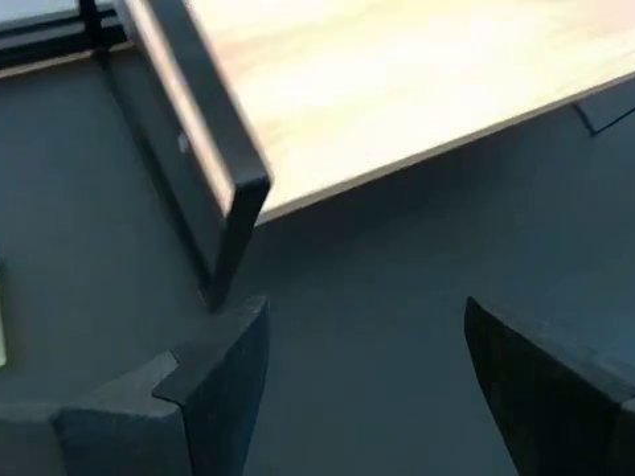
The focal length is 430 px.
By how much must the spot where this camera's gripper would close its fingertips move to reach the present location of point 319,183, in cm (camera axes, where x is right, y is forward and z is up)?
(-1.2, 3.7, 3.9)

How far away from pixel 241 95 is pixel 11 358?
20.0cm

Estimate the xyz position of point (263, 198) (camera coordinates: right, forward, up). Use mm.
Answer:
(-15, 118, 11)

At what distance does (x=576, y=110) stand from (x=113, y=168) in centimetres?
41.4

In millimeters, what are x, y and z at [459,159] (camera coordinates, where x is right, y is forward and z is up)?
(119, 355, 66)

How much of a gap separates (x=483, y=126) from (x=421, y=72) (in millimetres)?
34

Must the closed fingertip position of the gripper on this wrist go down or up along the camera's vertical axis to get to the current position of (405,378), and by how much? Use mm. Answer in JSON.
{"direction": "down", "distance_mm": 75}

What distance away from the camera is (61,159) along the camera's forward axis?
0.896ft

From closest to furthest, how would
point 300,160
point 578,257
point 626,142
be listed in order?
point 300,160
point 578,257
point 626,142

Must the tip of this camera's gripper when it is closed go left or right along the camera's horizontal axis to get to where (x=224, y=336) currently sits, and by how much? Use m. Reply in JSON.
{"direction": "left", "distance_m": 0.030}

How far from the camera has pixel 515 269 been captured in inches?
13.23

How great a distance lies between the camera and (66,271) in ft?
0.83

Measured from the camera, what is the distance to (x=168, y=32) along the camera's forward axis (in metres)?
0.12

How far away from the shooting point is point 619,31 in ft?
0.72

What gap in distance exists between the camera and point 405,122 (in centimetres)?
16.4

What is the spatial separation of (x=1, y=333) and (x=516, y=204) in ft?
1.21

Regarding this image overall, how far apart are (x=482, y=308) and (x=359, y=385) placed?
0.20 m

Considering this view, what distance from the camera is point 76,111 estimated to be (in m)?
0.28

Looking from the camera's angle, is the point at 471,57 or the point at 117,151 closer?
the point at 471,57

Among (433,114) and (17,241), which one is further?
(17,241)

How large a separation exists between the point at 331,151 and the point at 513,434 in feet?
0.34

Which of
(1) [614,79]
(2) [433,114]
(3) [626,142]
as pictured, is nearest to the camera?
(2) [433,114]

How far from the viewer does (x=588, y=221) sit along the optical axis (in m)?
0.37

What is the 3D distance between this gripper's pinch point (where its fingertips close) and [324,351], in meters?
0.18

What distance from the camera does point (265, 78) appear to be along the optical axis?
0.504 ft

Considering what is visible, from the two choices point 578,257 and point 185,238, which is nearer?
point 185,238

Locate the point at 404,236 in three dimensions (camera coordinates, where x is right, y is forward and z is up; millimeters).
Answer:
(65, 319, 1)
